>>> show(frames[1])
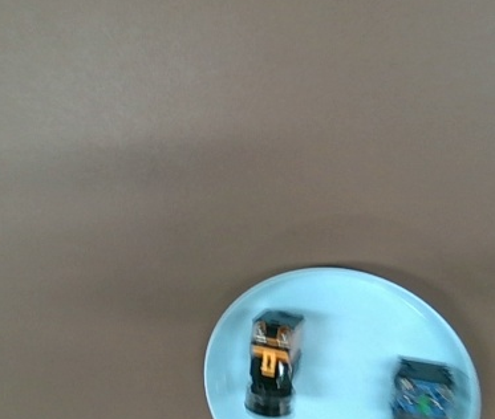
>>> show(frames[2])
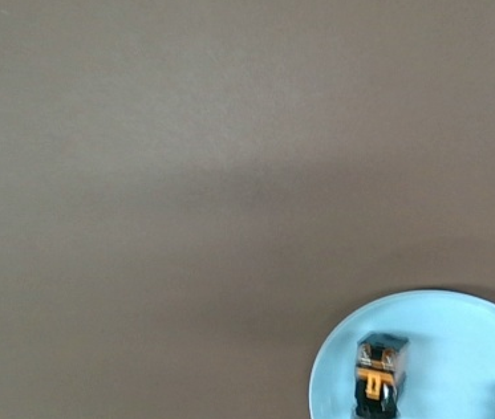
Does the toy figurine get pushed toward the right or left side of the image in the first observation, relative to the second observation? left
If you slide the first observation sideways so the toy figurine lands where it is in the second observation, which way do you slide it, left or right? right
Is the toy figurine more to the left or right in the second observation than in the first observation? right
